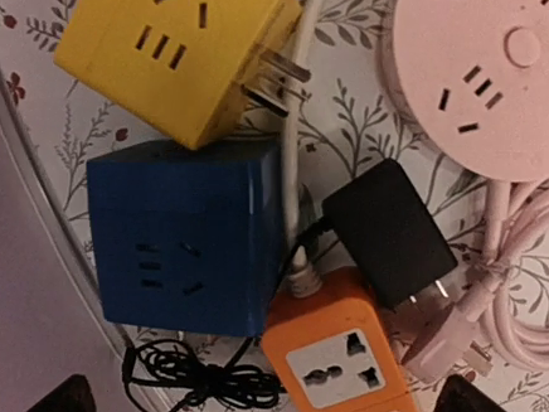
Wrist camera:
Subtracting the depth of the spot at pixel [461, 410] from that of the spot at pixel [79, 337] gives 0.149 meters.
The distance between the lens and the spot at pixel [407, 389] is 0.169 meters.
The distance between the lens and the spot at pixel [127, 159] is 0.130 meters.
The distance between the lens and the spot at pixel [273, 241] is 0.153 meters.
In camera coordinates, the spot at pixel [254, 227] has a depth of 0.128 meters.
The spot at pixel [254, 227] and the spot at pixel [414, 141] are 0.085 meters apart.
